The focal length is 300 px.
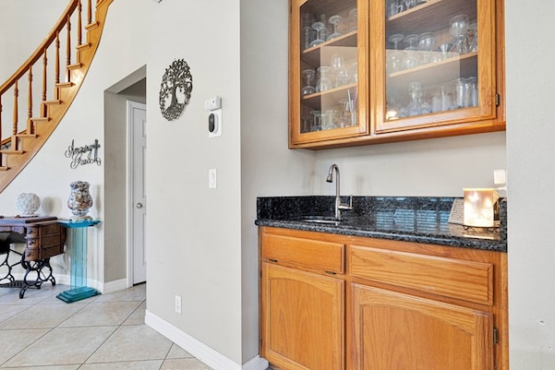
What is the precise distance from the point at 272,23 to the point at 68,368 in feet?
7.94

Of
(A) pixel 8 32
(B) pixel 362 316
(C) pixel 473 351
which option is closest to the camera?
(C) pixel 473 351

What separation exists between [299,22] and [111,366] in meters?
2.43

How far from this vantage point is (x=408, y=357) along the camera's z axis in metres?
1.22

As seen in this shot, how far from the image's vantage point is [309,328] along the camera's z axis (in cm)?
152

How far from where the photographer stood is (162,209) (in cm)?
218

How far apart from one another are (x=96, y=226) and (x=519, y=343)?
11.3 feet

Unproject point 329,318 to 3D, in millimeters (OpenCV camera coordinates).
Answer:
(249, 648, 1442)

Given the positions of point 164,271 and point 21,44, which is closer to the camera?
point 164,271

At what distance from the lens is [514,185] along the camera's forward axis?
908mm

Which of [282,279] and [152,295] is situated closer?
[282,279]

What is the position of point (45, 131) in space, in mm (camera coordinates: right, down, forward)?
(-2700, -623, 3417)

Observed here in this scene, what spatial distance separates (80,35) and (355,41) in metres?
3.22

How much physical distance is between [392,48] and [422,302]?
1.26 meters

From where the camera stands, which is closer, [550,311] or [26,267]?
[550,311]

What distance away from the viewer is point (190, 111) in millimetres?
1963

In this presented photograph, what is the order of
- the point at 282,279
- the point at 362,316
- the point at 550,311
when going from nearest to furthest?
the point at 550,311 → the point at 362,316 → the point at 282,279

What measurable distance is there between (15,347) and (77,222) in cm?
121

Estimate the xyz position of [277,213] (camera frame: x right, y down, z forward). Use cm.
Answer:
(0, 18, 184)

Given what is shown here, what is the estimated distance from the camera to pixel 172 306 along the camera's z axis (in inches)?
83.0

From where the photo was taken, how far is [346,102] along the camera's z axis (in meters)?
1.80

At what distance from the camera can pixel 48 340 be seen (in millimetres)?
2065

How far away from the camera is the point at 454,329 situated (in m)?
1.12
